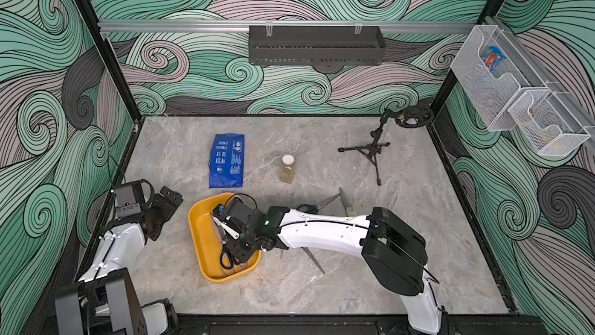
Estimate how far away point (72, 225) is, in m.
0.88
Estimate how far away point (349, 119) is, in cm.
122.7
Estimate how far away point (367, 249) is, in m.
0.48
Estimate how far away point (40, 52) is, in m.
0.76
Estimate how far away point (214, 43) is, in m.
1.05
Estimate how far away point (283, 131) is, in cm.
119.3
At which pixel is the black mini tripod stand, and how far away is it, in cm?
(407, 116), 88.2 cm
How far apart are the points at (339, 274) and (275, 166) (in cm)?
40.2
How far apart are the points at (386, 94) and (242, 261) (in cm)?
84.5
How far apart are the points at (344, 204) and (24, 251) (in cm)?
84.5
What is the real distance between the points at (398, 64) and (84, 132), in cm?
106.4
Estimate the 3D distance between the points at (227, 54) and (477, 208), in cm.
97.7
